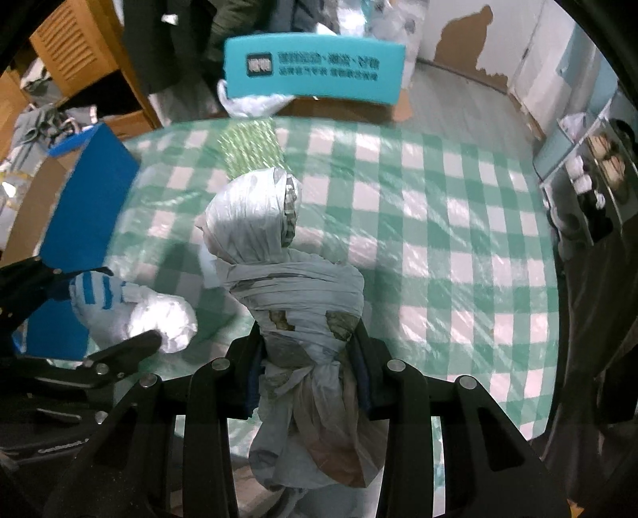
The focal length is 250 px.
> depth from camera for pixel 453,346
[A] 12.3 centimeters
[B] 21.2 centimeters
B
> Tell me the distance between the camera and pixel 371,228.
[A] 50.9 centimeters
[B] 26.4 centimeters
B
> Estimate how far pixel 371,228 lies from pixel 453,346 in the physical scene.
[A] 33.0 centimeters
[B] 15.8 centimeters
B
> Pixel 355,158 closer than pixel 371,434?
[A] Yes
[B] No
B
